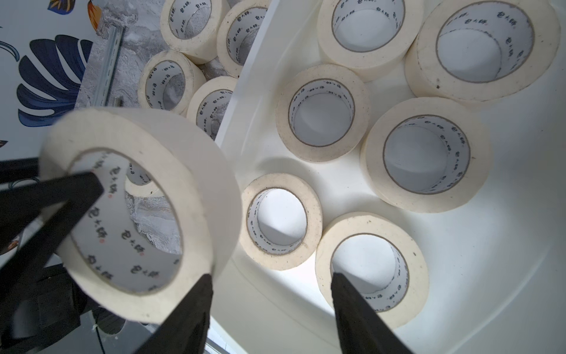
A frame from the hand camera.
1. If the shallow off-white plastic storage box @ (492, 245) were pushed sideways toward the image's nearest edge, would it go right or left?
Right
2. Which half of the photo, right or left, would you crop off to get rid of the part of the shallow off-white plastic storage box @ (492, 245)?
Right
